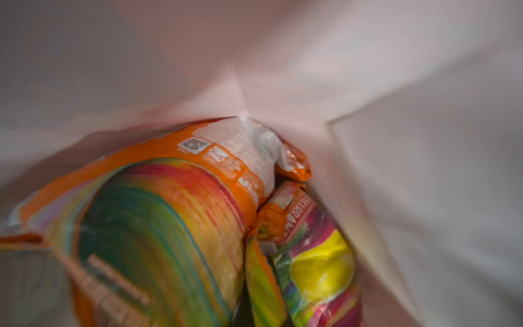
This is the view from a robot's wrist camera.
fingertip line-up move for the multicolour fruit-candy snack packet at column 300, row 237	2.1 centimeters right, 1.3 centimeters up
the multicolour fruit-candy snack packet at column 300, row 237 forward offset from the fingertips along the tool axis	0.7 centimeters
